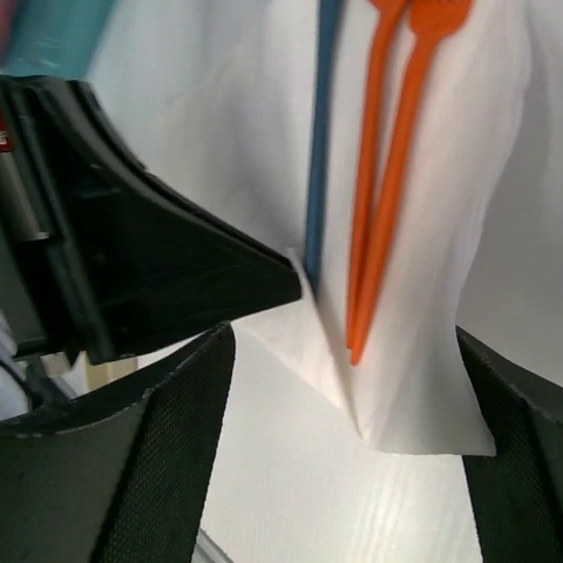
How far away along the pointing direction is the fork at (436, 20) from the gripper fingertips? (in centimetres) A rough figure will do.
8 cm
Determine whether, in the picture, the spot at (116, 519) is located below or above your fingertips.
below
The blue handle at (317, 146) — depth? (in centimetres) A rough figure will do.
20 cm
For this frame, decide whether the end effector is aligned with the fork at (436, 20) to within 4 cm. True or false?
false
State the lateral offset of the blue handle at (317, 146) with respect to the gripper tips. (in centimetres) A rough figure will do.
1 cm to the left
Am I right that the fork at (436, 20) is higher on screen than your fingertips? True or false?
true
